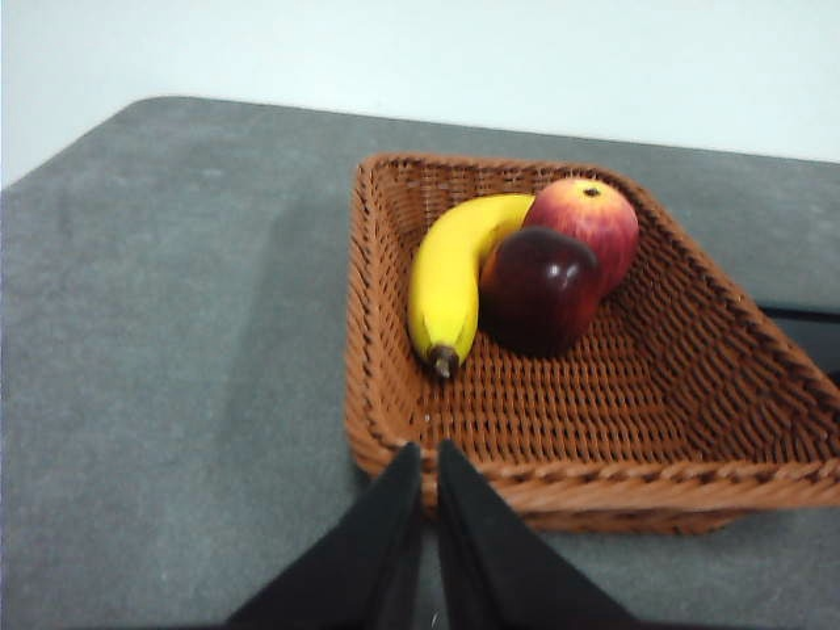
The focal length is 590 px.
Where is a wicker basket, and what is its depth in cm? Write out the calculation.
Location: (395, 395)
Edge pixels: (348, 339), (802, 351)
Size in the image = √((802 - 348)² + (351 - 339)²) = 454 px
Real size ≈ 19.5 cm
Distance from the camera = focal length · real size / size in the image = 590 · 19.5 / 454 = 25.3 cm
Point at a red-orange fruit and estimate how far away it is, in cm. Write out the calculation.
Location: (591, 217)
Edge pixels: (548, 187), (630, 262)
Size in the image = √((630 - 548)² + (262 - 187)²) = 111 px
Real size ≈ 6.5 cm
Distance from the camera = focal length · real size / size in the image = 590 · 6.5 / 111 = 34.5 cm
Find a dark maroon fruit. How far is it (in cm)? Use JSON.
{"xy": [538, 290], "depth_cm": 29.2}
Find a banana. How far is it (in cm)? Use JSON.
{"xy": [446, 276], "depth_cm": 30.4}
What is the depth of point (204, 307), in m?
0.34
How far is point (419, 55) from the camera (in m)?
0.66
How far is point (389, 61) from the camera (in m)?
0.66
